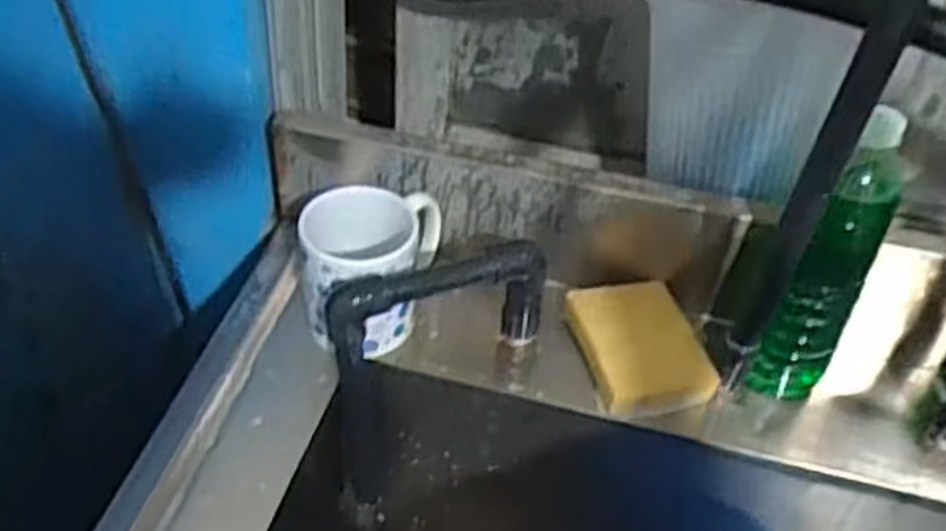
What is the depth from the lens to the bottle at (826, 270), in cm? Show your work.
Edge pixels: (907, 118), (771, 399)
Real size across the line of sight: about 20.3 cm
Size in pixels = sqrt((907 - 771)^2 + (399 - 118)^2) = 312 px
Focal length: about 900 px
Distance = focal length * real size / size in pixels = 900 * 20.3 / 312 = 58.6 cm
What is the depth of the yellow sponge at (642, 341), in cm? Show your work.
Edge pixels: (613, 285), (669, 413)
Real size across the line of sight: about 10.0 cm
Size in pixels = sqrt((669 - 613)^2 + (413 - 285)^2) = 140 px
Distance = focal length * real size / size in pixels = 900 * 10.0 / 140 = 64.3 cm
